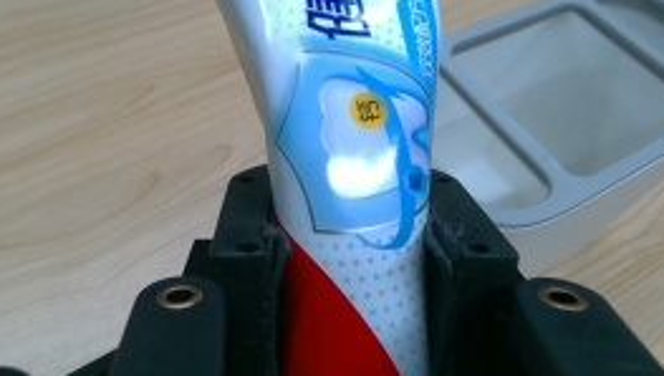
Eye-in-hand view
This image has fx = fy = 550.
Where along the depth axis is pixel column 455, row 319, counting from the camera, in centimetres? Answer in a sentence.
From where the picture was taken, pixel column 455, row 319 is about 8.1 cm away.
Can you tell if pixel column 51, row 145 is more than 40 cm away from the camera?
no
Is pixel column 566, row 1 at a shallower depth than pixel column 236, row 97?
yes
How far does the camera sit from pixel column 662, row 152, in centimetres? Answer in a sentence.
The z-distance from the camera to pixel column 662, row 152 is 19.1 cm.
Judging from the image, how far is pixel column 236, row 97 from pixel column 662, row 152, in centimetres? Answer in a sentence.
Pixel column 662, row 152 lies at a distance from pixel column 236, row 97 of about 22.0 cm.
